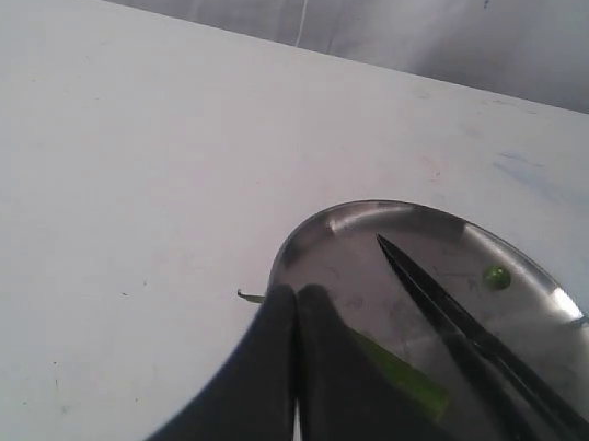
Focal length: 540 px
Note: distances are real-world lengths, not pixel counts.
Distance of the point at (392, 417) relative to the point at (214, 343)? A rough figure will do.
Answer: 29 cm
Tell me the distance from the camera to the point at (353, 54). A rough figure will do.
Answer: 78 cm
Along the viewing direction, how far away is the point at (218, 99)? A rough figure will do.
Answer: 58 cm
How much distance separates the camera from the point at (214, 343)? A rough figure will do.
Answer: 35 cm
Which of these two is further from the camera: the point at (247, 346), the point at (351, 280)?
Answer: The point at (351, 280)
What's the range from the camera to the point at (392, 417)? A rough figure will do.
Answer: 7 cm
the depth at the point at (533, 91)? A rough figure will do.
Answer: 81 cm
